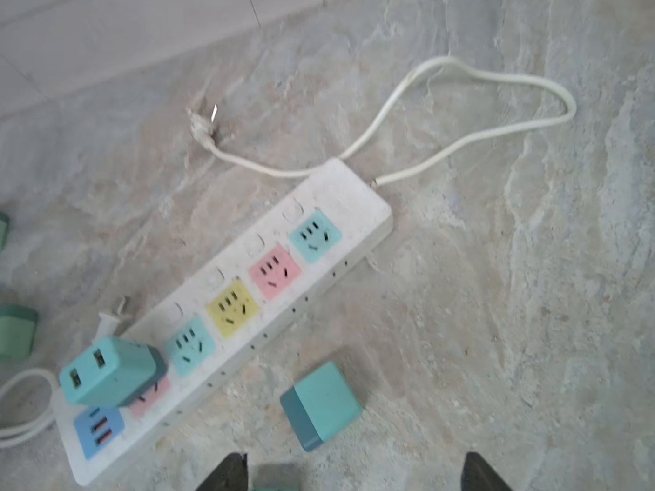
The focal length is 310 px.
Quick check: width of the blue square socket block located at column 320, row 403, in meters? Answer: The blue square socket block located at column 320, row 403 is approximately 0.049 meters in width.
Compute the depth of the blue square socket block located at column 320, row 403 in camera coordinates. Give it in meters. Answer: The z-distance from the camera to the blue square socket block located at column 320, row 403 is 0.220 meters.
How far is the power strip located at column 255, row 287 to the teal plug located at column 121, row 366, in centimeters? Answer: The power strip located at column 255, row 287 and the teal plug located at column 121, row 366 sit about 10.3 centimeters from each other.
